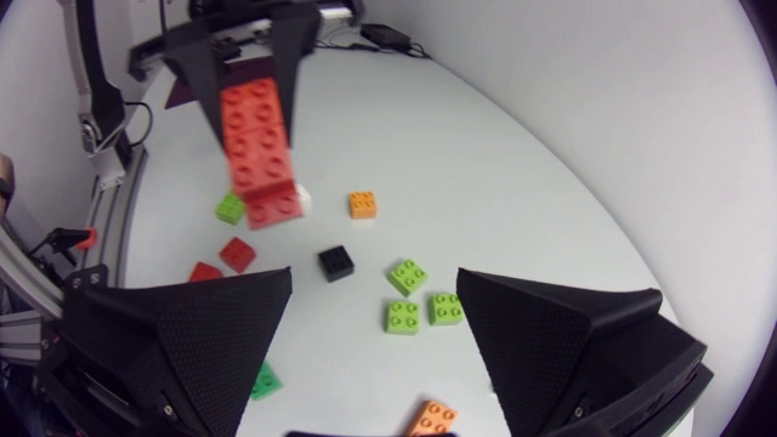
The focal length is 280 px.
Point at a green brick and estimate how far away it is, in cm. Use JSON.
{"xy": [403, 310], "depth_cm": 26.7}
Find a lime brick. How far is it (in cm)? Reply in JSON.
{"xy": [446, 315], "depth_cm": 26.6}
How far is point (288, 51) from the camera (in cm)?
12.9
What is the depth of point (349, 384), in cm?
22.4
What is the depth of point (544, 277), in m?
0.334
